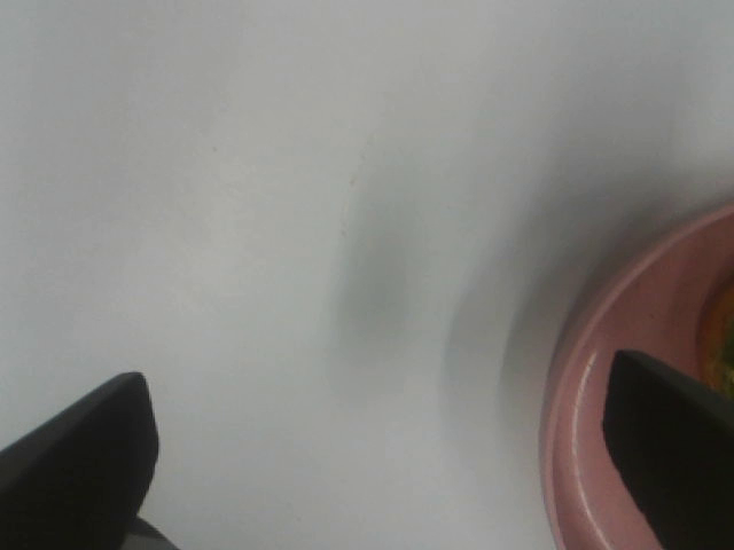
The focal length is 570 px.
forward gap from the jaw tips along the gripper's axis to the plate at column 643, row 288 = 4.3 inches
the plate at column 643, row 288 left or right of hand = right
